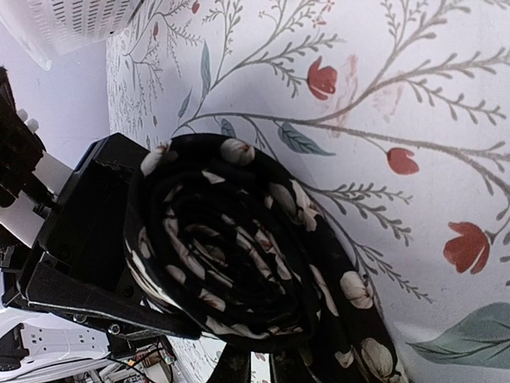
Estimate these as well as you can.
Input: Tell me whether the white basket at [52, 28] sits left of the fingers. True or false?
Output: true
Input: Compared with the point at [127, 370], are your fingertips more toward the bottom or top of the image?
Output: top
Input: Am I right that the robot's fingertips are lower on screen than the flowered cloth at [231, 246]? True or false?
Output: true
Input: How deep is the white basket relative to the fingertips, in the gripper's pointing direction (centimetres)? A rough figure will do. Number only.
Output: 13
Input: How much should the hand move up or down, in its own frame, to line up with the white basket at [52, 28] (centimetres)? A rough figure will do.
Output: 14 up
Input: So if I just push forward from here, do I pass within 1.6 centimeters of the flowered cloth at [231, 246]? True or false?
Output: false
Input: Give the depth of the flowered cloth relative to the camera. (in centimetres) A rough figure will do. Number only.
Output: 8
